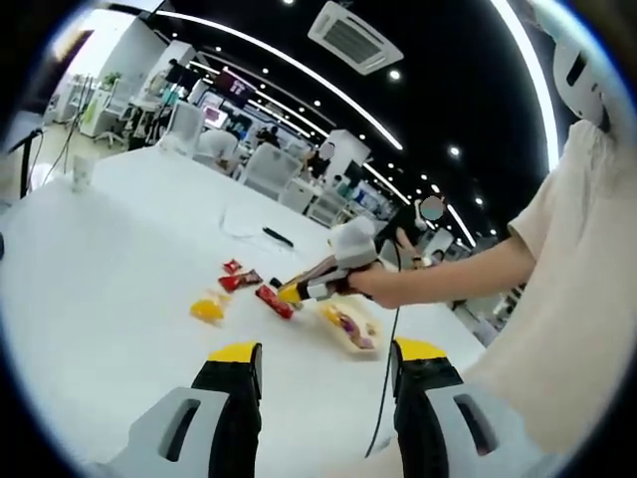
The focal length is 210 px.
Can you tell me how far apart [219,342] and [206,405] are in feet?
0.793

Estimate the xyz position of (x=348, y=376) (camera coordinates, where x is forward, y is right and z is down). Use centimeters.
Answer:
(33.1, 4.8, 24.4)

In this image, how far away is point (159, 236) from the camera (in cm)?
33.1

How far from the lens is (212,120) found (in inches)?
84.31

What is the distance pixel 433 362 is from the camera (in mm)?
74

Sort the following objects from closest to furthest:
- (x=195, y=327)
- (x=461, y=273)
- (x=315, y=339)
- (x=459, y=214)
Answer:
(x=195, y=327), (x=461, y=273), (x=315, y=339), (x=459, y=214)

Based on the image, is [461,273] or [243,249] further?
[243,249]

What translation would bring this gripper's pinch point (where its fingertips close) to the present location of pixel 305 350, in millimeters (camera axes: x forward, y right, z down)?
(213, -28, 135)

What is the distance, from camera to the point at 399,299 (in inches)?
12.40

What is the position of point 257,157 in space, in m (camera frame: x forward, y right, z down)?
(1.773, -0.604, -0.797)

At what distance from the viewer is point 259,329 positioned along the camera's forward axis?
0.319 meters

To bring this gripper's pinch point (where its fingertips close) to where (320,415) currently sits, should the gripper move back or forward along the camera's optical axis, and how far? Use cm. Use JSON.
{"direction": "forward", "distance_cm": 10.2}

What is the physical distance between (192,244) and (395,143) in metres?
4.622

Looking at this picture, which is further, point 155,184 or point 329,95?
point 329,95

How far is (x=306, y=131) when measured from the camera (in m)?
5.348

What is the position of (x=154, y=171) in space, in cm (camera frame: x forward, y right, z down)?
(52.0, -57.3, -24.7)

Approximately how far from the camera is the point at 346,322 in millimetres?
464

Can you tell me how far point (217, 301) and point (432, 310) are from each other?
49.73 inches

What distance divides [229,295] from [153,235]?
201 millimetres

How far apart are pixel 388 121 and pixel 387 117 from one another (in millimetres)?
162

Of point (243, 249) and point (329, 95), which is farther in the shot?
point (329, 95)

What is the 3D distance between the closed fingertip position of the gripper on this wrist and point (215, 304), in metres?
0.220

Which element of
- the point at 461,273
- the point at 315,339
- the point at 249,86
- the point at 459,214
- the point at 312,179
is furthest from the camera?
the point at 459,214

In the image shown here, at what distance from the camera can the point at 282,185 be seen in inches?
80.27

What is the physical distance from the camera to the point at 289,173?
6.583ft

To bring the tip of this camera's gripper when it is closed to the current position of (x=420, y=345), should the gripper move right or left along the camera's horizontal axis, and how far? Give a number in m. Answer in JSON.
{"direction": "right", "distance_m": 0.053}

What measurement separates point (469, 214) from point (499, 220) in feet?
2.970
